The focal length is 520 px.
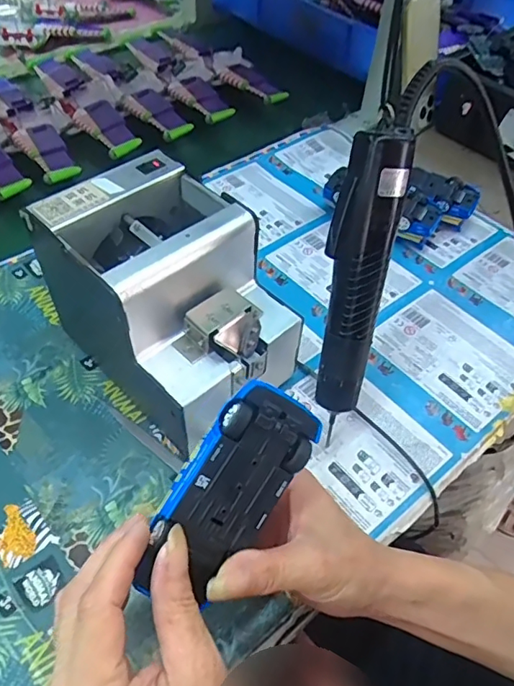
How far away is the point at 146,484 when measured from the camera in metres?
0.399

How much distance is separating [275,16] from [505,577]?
987 millimetres

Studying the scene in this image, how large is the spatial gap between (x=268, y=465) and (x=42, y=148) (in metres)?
0.565

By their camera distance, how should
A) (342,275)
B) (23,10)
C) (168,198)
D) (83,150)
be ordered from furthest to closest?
(23,10)
(83,150)
(168,198)
(342,275)

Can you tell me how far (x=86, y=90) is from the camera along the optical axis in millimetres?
751

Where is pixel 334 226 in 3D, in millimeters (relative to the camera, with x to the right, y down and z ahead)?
(51, -76, 342)

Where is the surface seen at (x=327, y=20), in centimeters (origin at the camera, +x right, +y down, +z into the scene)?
(12.0, -54.5, 88.8)

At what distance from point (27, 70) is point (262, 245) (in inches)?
21.34

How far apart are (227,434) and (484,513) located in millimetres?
852

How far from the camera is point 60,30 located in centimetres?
89.4

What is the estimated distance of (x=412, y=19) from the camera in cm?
68.7

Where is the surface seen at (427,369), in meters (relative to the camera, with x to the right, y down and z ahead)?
(0.158, 0.025, 0.481)

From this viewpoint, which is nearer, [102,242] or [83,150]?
[102,242]

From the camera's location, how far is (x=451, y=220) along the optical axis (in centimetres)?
59.7

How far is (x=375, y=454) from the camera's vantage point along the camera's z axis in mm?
424

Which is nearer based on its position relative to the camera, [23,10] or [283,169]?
[283,169]

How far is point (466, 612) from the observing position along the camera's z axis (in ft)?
1.073

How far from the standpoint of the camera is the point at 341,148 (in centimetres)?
73.5

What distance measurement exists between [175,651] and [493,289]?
47.1 cm

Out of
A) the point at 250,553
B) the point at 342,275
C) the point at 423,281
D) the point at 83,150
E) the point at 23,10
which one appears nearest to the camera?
the point at 250,553

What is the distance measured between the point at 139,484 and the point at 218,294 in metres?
0.160

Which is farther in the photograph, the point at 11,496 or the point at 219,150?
the point at 219,150

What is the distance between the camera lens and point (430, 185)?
60.8 cm
